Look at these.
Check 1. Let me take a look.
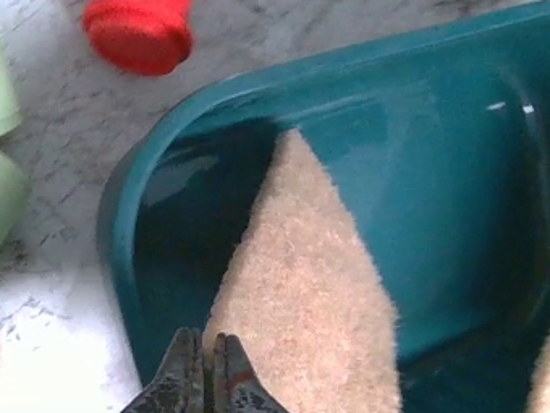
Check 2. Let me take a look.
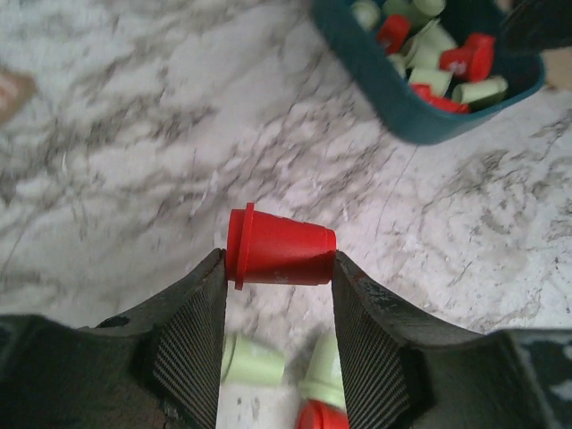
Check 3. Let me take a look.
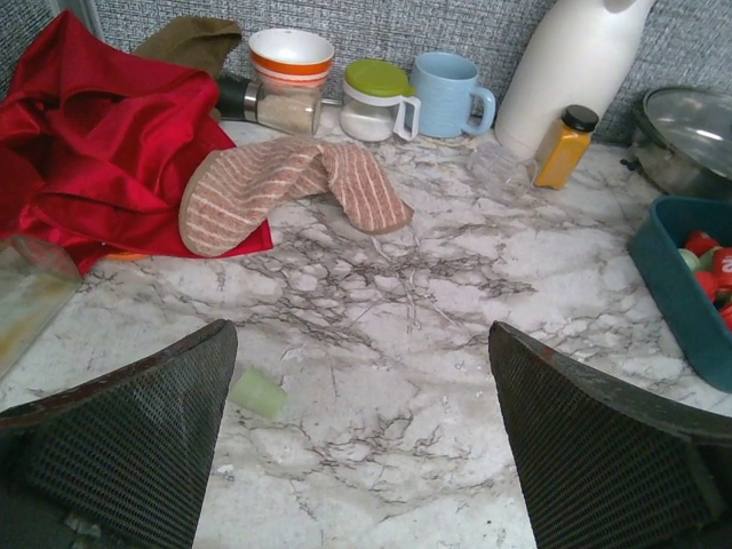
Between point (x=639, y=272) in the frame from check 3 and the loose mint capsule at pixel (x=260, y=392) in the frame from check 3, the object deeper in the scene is point (x=639, y=272) in the frame from check 3.
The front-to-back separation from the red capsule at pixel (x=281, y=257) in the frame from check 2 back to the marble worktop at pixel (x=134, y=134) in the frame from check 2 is 17.8 cm.
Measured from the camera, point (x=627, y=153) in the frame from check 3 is 71.3 cm away.
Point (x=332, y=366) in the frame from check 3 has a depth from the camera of 39.9 cm.
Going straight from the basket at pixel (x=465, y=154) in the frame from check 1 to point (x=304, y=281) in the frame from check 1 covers 13.8 cm.
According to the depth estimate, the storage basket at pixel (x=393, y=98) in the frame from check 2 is 31.9 cm from the camera.
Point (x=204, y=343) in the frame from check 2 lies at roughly 9.0 cm from the camera.
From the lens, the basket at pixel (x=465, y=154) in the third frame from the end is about 30.4 cm away.
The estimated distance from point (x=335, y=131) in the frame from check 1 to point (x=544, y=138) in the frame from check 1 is 11.3 cm.
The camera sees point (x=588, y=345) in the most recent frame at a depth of 45.9 cm.
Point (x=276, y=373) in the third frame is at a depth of 38.7 cm.
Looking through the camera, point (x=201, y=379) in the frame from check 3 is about 11.8 cm away.
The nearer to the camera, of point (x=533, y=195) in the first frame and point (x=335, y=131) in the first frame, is point (x=335, y=131) in the first frame.
